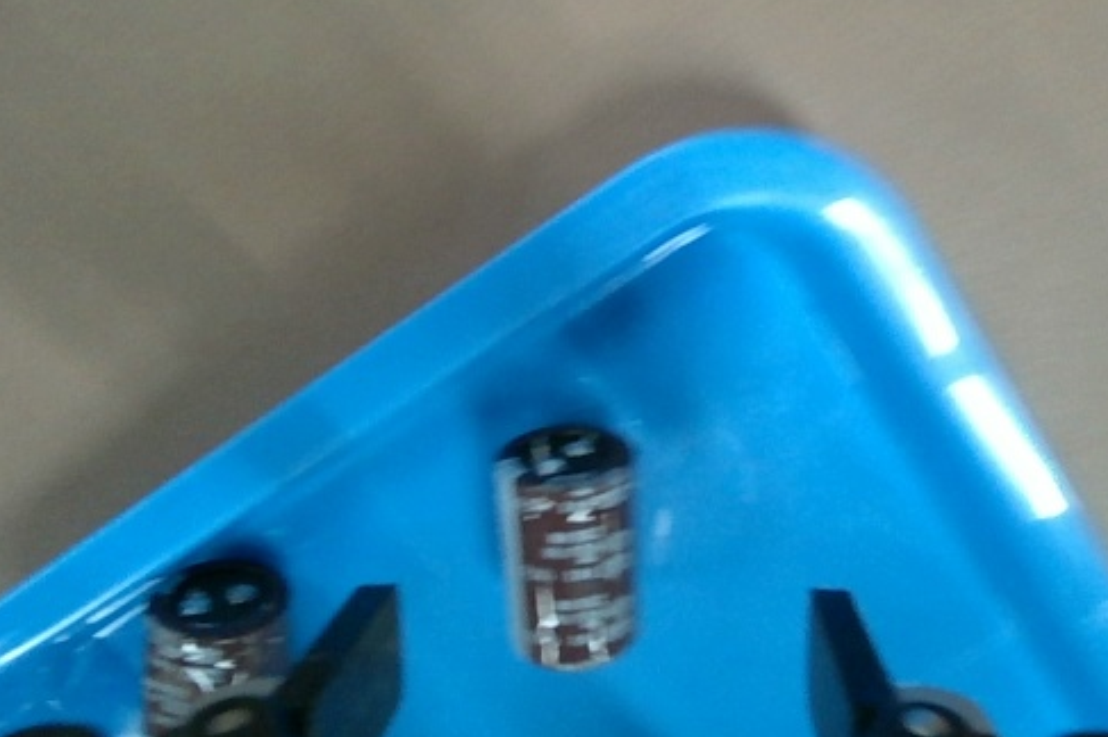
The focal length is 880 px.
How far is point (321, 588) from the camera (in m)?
0.211
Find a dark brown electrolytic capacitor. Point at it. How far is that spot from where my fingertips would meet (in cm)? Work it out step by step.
Where the fingertips would meet: pixel (602, 652), depth: about 16.4 cm
Dark brown electrolytic capacitor: pixel (565, 544), depth: about 18.5 cm
Forward = object depth - fingertip depth = 18.5 - 16.4 = 2.1 cm
Right of the fingertips: about -0.9 cm
Down from the fingertips: about -1.5 cm
Total distance = sqrt(forward^2 + right^2 + down^2) = sqrt(2.1^2 + (-0.9)^2 + (-1.5)^2) = 2.7 cm
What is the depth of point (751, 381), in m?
0.200
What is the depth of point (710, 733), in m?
0.230
